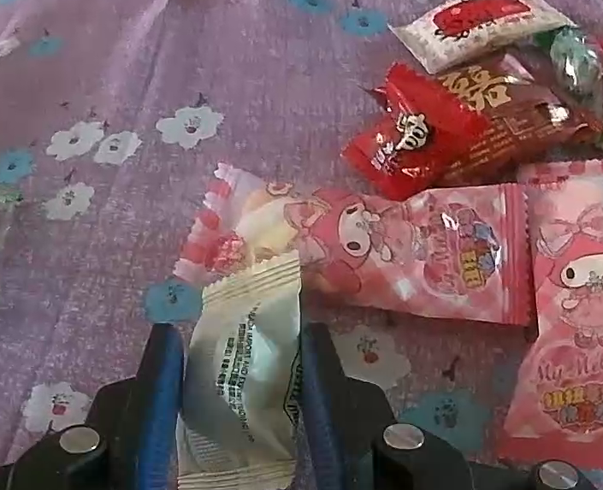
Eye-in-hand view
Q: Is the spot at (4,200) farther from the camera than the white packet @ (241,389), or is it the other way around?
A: The spot at (4,200) is farther.
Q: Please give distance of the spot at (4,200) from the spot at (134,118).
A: My estimate is 0.062 m.
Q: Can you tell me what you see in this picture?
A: Several wrapped sweets in pink, red, brown and white packaging lie on a purple flowered cloth, with a pale packet between your black and blue gripper fingers.
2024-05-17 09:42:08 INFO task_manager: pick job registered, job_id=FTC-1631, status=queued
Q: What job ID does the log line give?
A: FTC-1631
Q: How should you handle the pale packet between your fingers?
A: Grip it gently so you don't crush what's inside or tear the wrapper.
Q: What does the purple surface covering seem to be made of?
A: Woven fabric
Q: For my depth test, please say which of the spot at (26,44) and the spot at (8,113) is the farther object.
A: The spot at (26,44) is the more distant one.
